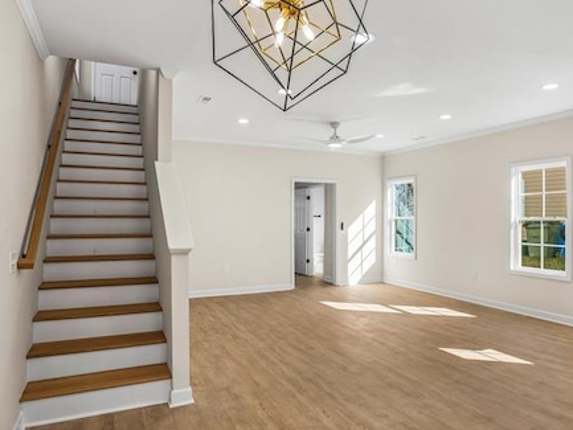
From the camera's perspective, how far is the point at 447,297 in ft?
22.6

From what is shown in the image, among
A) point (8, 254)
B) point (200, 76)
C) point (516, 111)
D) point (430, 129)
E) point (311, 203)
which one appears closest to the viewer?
point (8, 254)

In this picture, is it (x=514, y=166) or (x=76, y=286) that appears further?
(x=514, y=166)

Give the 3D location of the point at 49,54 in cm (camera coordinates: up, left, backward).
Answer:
(130, 192, -345)

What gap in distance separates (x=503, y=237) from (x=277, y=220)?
142 inches

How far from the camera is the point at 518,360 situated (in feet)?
12.8

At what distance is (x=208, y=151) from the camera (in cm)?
701

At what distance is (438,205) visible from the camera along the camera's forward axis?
711cm

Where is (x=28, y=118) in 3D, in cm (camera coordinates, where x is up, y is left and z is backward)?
(67, 179, -295)

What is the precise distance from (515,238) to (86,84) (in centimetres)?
722

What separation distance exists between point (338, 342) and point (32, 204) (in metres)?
3.11

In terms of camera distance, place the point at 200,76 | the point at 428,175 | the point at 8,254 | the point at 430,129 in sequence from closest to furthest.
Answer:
the point at 8,254 < the point at 200,76 < the point at 430,129 < the point at 428,175

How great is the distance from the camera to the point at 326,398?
10.1ft

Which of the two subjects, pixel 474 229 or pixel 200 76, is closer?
pixel 200 76

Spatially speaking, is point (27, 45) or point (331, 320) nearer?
point (27, 45)

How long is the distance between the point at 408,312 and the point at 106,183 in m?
4.18

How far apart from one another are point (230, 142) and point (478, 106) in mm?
3884

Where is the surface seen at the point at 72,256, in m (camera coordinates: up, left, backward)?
(-0.36, 1.90, -3.78)

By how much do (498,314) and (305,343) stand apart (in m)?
3.00

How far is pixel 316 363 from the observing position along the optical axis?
3840 millimetres

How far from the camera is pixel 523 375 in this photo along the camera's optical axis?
11.6 ft

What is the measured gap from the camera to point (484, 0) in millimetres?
2562

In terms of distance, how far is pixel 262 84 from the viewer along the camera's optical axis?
4206 mm
